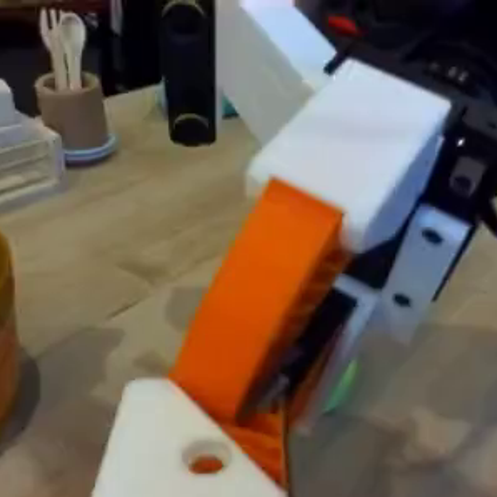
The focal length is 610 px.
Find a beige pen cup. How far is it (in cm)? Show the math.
Location: (72, 107)
Edge pixels: (41, 116), (104, 106)
Apparent span = sqrt((104 - 41)**2 + (116 - 106)**2) = 64 px
Actual span ~ 5.8 cm
Distance from the camera = focal length * actual span / apparent span = 610 * 5.8 / 64 = 55.3 cm
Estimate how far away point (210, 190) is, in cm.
57.7
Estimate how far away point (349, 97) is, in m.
0.153
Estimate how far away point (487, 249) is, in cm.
55.0
